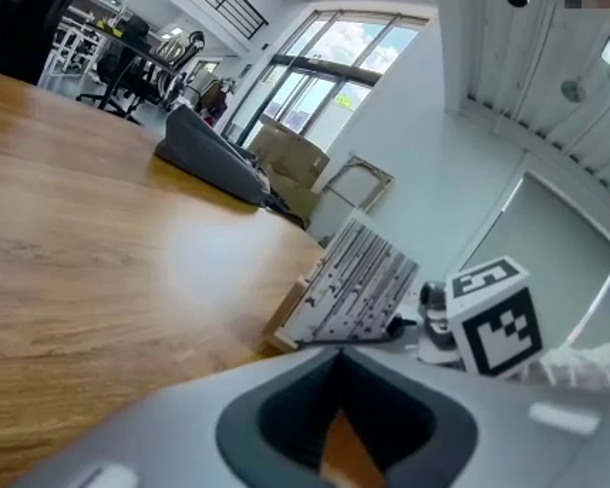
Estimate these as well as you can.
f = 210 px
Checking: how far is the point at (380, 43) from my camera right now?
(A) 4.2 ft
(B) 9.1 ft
(B) 9.1 ft
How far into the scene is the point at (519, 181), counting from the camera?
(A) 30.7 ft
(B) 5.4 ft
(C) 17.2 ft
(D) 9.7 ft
(B) 5.4 ft
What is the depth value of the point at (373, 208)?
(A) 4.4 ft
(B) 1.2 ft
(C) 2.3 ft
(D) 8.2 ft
(D) 8.2 ft
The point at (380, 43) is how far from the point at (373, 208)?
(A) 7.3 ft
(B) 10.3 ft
(B) 10.3 ft
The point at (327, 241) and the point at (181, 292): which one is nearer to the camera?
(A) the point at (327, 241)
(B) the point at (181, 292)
(B) the point at (181, 292)
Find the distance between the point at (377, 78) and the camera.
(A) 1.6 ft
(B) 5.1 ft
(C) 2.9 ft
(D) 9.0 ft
(D) 9.0 ft
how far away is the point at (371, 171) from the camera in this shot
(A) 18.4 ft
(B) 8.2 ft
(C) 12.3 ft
(B) 8.2 ft
